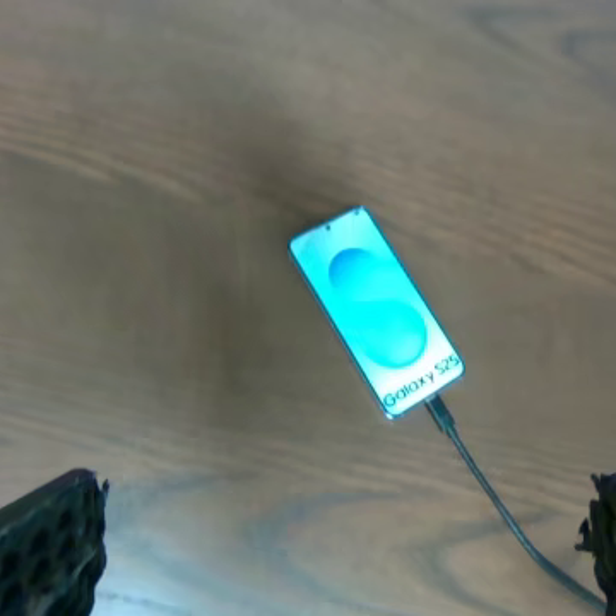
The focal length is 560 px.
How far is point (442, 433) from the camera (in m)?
0.388
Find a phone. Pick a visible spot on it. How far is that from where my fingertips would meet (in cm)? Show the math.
Where the fingertips would meet: pixel (341, 505), depth: about 9.5 cm
Phone: pixel (389, 331), depth: about 39.3 cm
Forward = object depth - fingertip depth = 39.3 - 9.5 = 29.8 cm
Right of the fingertips: about 3.1 cm
Down from the fingertips: about -1.8 cm
Straight-line distance = sqrt(forward^2 + right^2 + down^2) = sqrt(29.8^2 + 3.1^2 + (-1.8)^2) = 30.0 cm
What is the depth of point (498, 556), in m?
0.371
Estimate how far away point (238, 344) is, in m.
0.374
